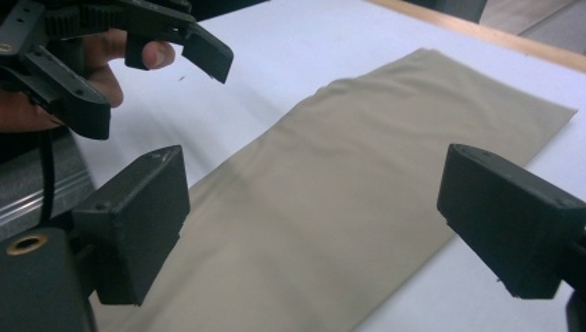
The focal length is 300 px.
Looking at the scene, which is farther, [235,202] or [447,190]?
[235,202]

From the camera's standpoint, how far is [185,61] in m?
0.405

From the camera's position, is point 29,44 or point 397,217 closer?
point 29,44

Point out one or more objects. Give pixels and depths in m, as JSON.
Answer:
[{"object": "cloth", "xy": [360, 166], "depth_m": 0.259}]

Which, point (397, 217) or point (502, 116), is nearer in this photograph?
point (397, 217)

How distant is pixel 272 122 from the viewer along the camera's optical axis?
309 millimetres

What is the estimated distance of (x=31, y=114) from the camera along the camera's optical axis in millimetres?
196

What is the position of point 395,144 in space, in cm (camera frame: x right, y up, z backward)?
(9.5, 1.9, -27.6)

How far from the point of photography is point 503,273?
77 millimetres

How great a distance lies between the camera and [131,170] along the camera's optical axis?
8.1 centimetres

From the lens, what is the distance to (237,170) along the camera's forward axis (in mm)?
264

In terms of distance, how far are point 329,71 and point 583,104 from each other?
269 millimetres

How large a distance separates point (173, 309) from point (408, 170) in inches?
8.02

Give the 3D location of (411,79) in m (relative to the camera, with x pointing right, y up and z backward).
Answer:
(0.139, 0.101, -0.351)

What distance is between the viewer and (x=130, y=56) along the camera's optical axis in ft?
0.697

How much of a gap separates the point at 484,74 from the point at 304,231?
29.9 cm

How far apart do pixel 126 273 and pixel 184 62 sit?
1.278ft

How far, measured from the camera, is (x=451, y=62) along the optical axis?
37.2 cm
